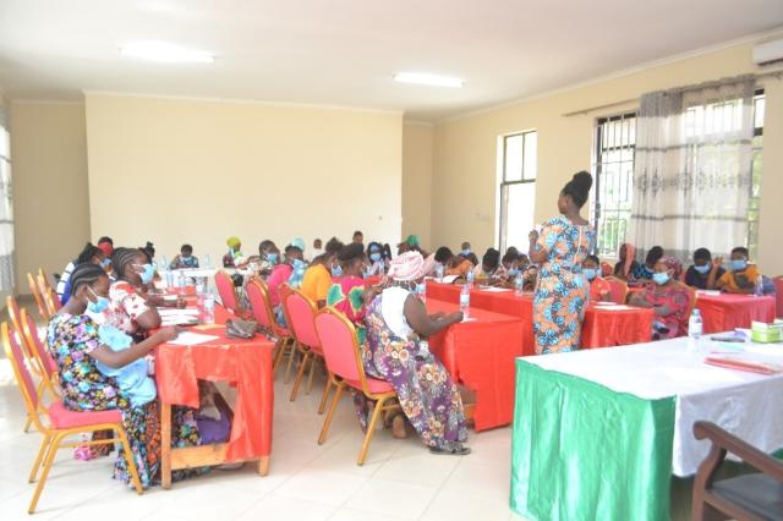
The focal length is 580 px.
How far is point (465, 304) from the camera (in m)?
3.957
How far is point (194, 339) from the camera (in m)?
2.962
